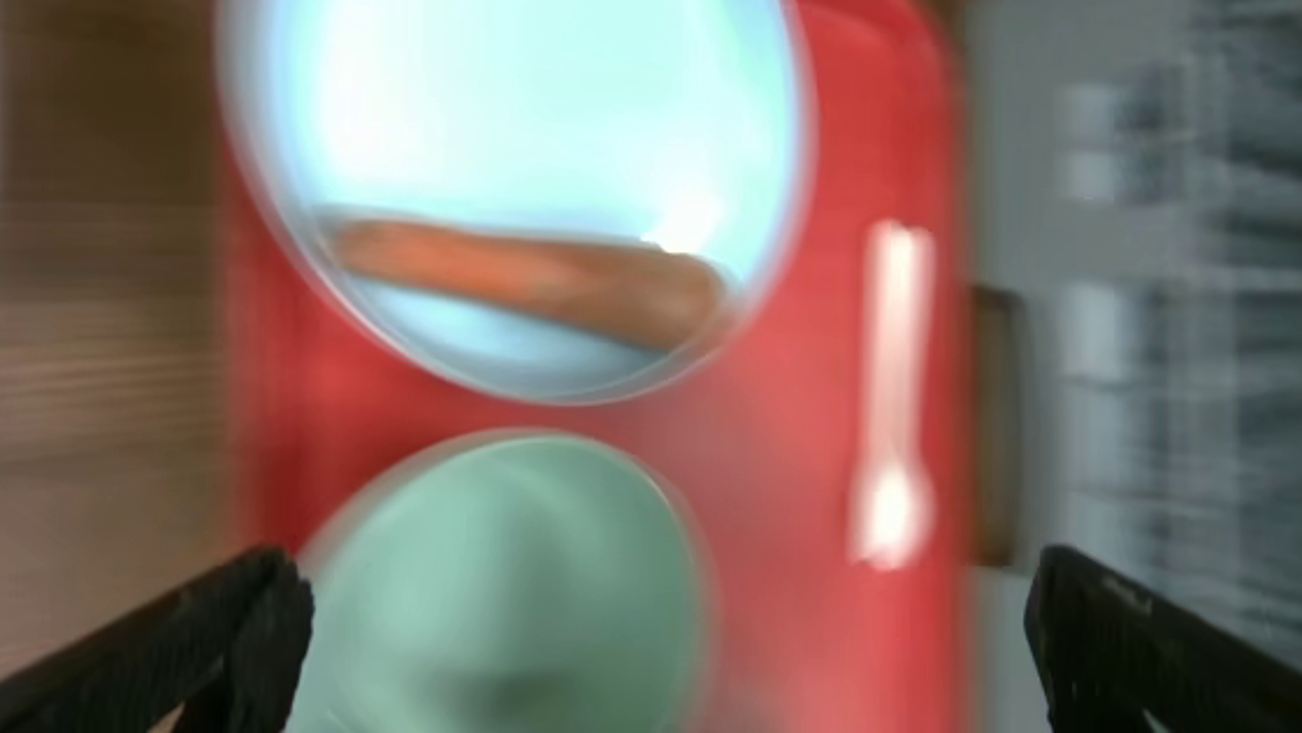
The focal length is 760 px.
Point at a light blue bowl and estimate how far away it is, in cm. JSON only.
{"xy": [511, 63], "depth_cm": 24.0}
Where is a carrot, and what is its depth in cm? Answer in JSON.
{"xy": [634, 293], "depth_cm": 22.9}
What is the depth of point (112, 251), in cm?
18.6
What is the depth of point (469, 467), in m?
0.23
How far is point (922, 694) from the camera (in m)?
0.36
